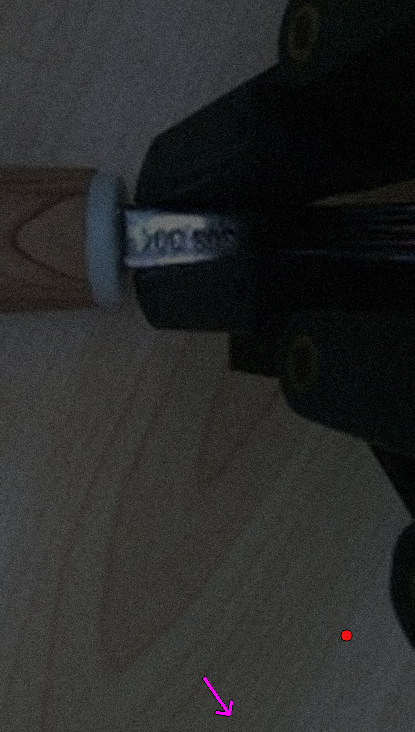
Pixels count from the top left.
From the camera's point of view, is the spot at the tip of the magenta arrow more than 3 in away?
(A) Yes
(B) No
A
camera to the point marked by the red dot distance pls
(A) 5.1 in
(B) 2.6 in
A
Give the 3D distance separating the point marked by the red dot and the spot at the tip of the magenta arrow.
1.0 in
